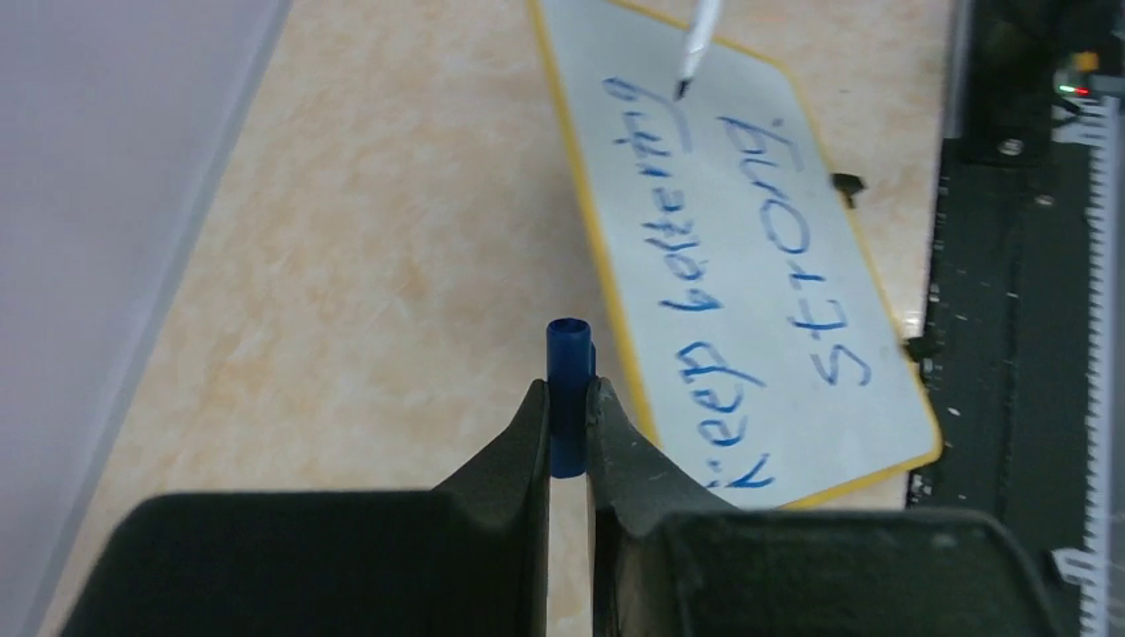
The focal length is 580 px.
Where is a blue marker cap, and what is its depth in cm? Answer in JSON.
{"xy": [572, 354], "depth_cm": 13.8}
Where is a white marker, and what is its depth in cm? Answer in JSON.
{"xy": [697, 40], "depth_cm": 19.4}
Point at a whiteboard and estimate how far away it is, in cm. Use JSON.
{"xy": [779, 394], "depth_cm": 33.3}
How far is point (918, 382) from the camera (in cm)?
42.7
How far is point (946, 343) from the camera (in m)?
0.46
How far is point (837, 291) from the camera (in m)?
0.41
